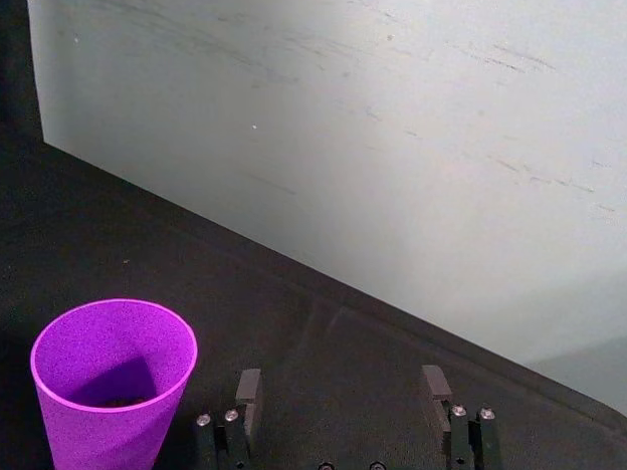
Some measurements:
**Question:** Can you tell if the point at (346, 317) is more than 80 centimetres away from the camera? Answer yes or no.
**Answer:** No.

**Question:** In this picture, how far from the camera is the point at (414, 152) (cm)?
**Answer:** 65 centimetres.

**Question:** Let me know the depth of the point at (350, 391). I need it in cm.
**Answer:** 31 centimetres.

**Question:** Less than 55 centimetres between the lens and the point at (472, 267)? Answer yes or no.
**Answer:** No.

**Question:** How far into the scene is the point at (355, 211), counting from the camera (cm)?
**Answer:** 72 centimetres.

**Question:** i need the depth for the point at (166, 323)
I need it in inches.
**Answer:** 8 inches.

